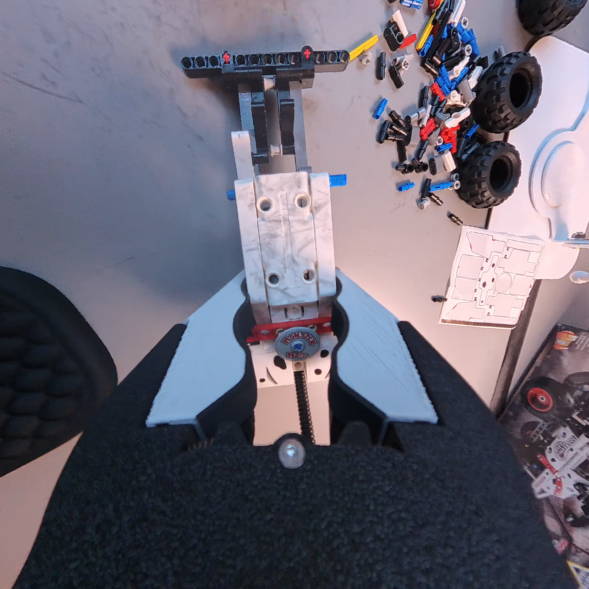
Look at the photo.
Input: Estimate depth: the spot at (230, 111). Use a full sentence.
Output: The camera sees the spot at (230, 111) at a depth of 168mm.
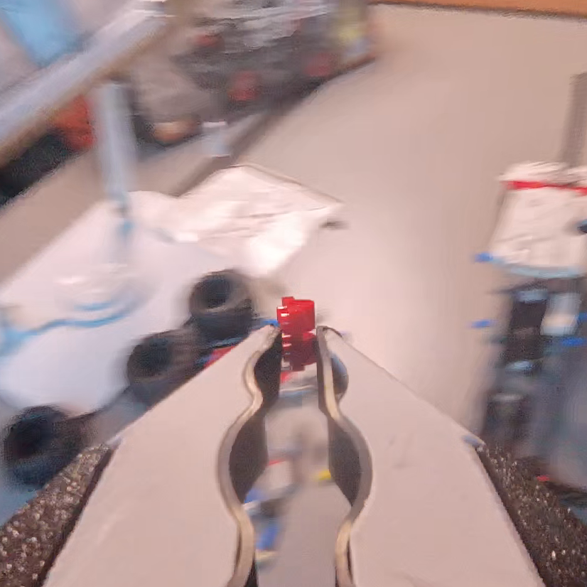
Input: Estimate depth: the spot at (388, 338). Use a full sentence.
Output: The camera sees the spot at (388, 338) at a depth of 378mm.
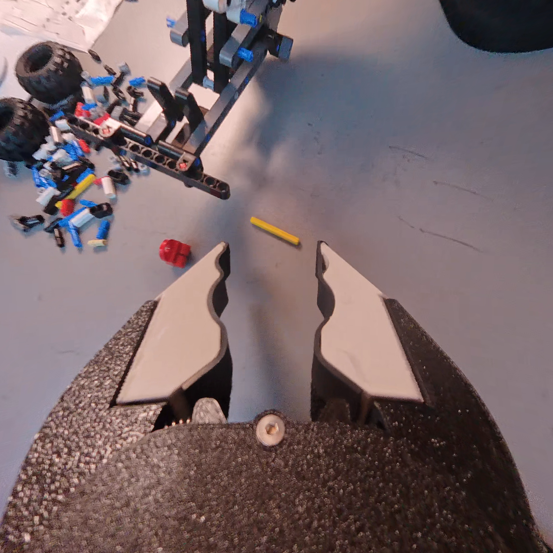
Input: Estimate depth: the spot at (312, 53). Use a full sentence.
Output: The camera sees the spot at (312, 53) at a depth of 213mm.
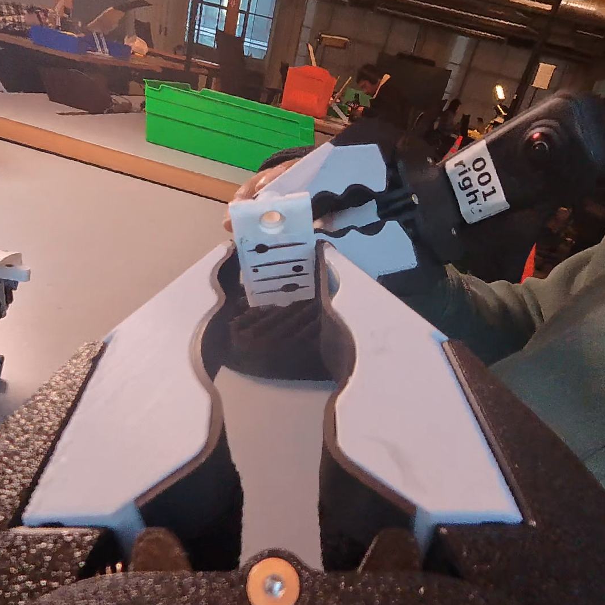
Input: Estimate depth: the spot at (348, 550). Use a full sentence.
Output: The camera sees the spot at (348, 550) at a depth of 217mm.
